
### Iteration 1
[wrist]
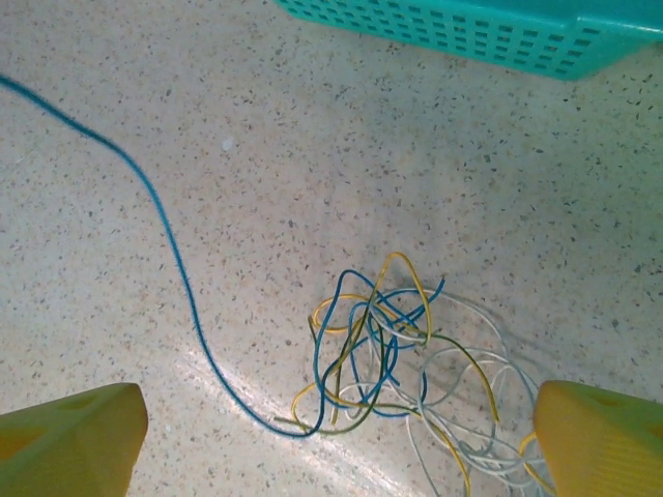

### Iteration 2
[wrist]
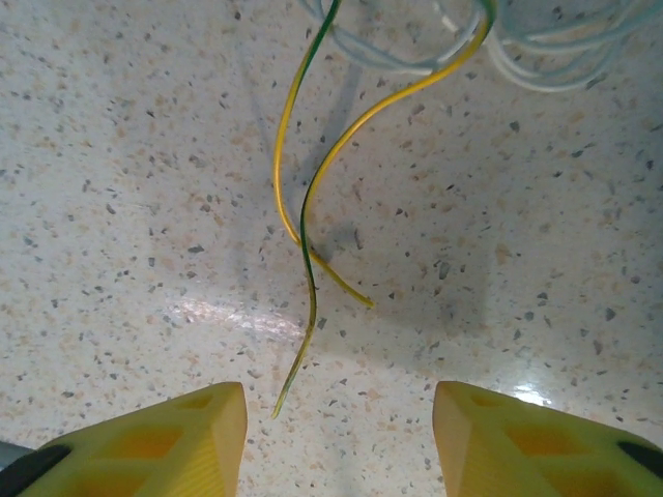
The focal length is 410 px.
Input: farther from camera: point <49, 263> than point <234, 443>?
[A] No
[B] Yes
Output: [B] Yes
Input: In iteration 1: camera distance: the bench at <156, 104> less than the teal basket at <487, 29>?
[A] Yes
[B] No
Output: [B] No
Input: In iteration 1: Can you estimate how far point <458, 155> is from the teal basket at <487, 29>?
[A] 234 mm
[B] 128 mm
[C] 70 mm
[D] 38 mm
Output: [C] 70 mm
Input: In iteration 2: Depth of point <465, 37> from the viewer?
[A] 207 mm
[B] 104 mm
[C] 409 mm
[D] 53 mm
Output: [B] 104 mm
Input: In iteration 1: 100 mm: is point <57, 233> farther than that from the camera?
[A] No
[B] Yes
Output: [B] Yes
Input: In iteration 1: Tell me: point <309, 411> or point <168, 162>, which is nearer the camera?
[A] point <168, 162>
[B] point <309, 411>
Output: [B] point <309, 411>
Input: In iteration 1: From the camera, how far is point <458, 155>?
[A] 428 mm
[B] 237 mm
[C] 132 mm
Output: [B] 237 mm
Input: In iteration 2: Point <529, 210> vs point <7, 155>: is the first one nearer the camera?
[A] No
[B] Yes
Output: [B] Yes
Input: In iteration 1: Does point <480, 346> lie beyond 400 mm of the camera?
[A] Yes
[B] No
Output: [B] No
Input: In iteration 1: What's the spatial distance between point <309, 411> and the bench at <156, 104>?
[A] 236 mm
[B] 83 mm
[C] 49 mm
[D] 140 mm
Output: [A] 236 mm
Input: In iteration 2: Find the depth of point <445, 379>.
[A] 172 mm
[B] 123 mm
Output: [B] 123 mm
